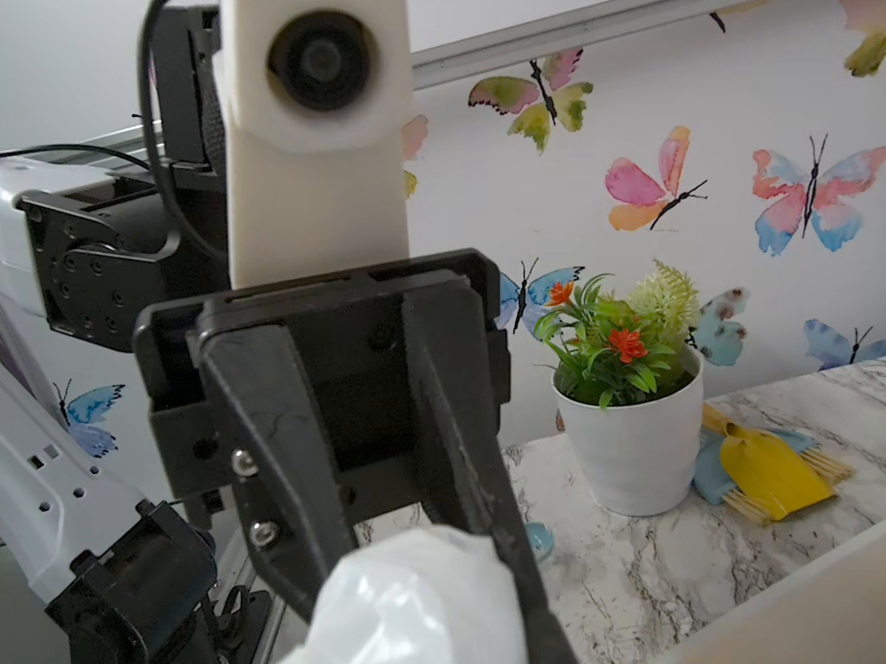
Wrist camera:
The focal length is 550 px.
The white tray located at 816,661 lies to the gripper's right.
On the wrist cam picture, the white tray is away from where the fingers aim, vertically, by 0.21 metres down.
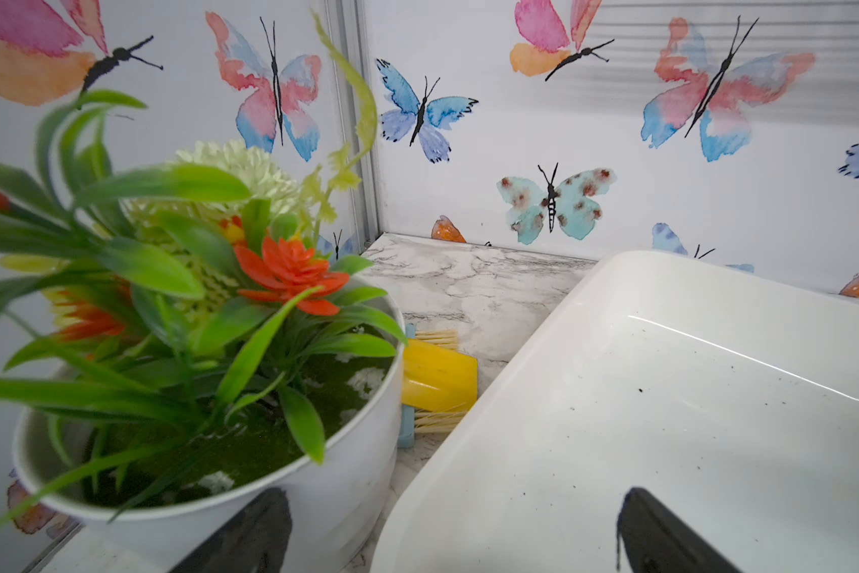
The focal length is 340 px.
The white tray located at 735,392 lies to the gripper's right.
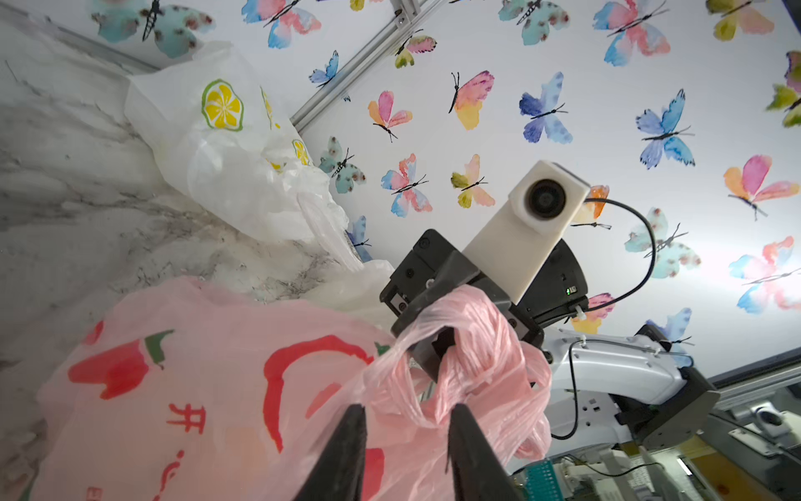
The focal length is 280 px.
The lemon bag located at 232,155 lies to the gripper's left.
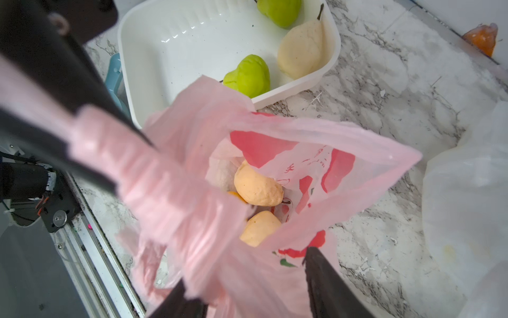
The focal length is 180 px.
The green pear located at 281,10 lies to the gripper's right.
